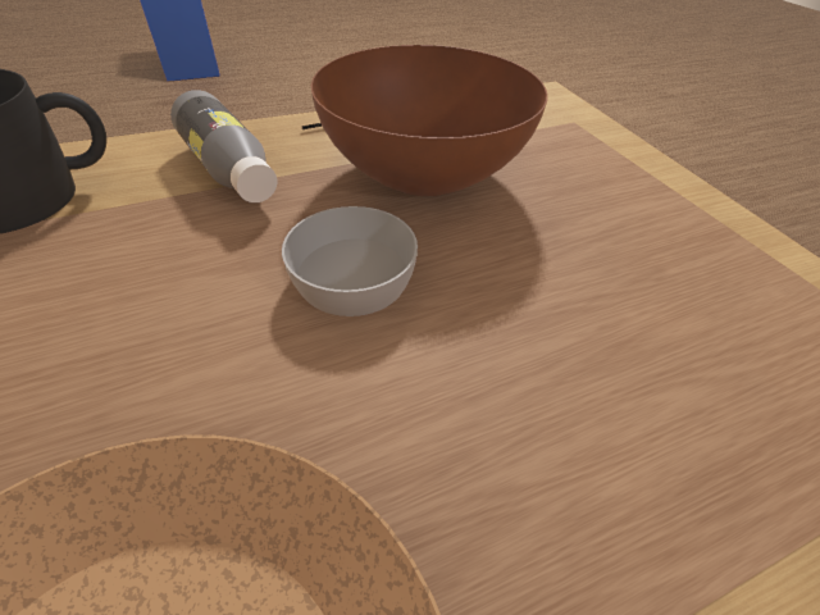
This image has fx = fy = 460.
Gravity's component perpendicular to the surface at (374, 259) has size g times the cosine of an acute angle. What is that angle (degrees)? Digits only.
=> 0
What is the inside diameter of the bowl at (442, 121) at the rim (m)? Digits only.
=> 0.172
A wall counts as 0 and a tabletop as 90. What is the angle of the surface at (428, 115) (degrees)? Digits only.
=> 45
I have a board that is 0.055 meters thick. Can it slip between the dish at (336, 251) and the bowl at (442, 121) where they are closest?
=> nope
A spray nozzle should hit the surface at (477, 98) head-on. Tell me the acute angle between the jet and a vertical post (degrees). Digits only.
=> 59
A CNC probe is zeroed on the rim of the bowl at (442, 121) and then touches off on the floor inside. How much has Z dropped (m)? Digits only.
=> 0.070
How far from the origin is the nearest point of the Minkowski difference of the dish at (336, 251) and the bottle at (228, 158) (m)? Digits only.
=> 0.061
